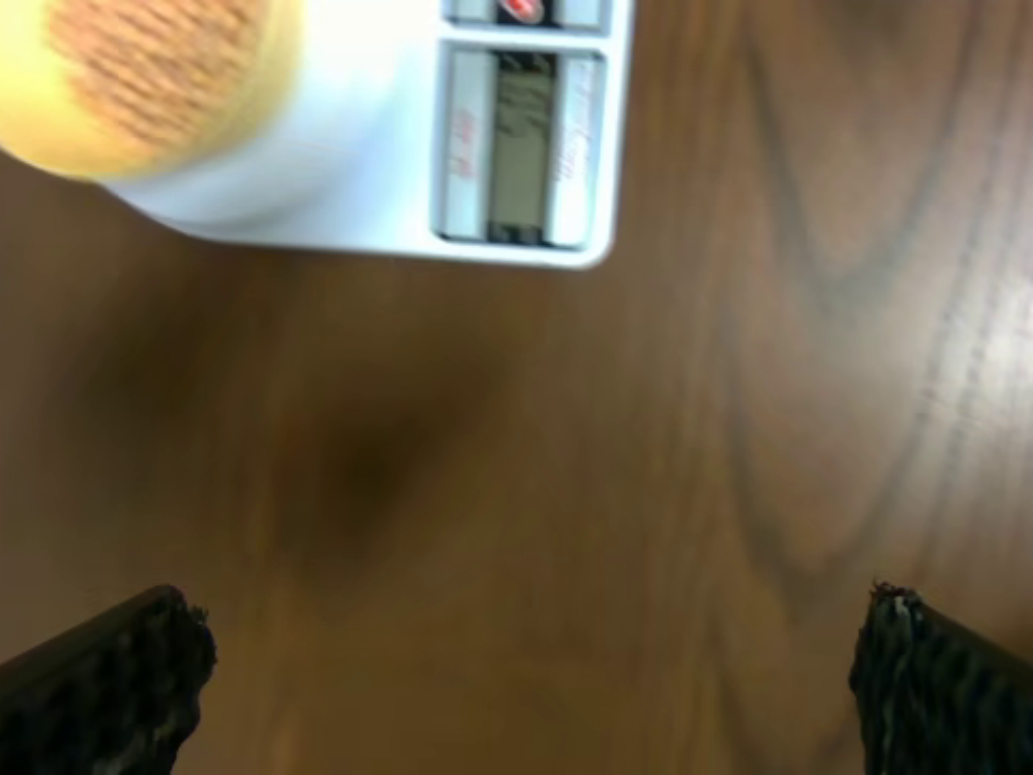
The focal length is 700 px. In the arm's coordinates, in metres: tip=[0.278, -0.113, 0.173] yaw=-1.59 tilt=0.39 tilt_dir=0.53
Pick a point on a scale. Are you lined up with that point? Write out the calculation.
Scale: pixel (437, 149)
Spot straight below the gripper: (631, 420)
Offset right in the picture ~ -0.069 m
Offset up in the picture ~ 0.098 m
Picture right, in the arm's axes = (cos(yaw), sin(yaw)) = (cos(-1.59), sin(-1.59)) = (-0.019, -1.000)
Picture up, in the arm's axes = (-sin(yaw), cos(yaw)) = (1.000, -0.019)
Move = offset right * picture right + offset up * picture up = -0.069 * (-0.019, -1.000) + 0.098 * (1.000, -0.019) = (0.099, 0.067) m
Target = tip + move = (0.278, -0.113) + (0.099, 0.067) = (0.377, -0.046) m
Length of the move = sqrt(0.099**2 + 0.067**2) = 0.120 m
Lined up (within 0.02 m)? 0.120 >= 0.02, so no
